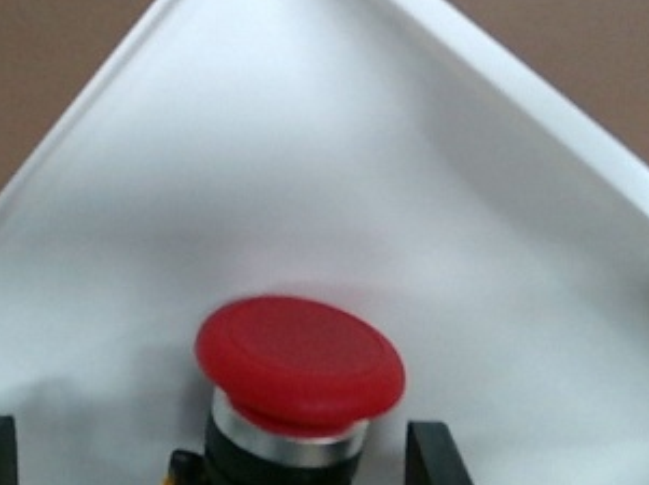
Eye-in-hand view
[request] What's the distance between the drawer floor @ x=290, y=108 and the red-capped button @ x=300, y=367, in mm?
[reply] The distance is about 47 millimeters.
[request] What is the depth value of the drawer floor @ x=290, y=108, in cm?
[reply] Roughly 15.3 centimeters.
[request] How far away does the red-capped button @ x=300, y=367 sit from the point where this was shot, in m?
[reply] Its depth is about 0.153 meters.
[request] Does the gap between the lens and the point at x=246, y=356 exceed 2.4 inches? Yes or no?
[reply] Yes
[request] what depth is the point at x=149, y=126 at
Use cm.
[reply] It's about 15.3 centimeters away.
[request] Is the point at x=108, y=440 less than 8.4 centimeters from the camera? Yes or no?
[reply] No
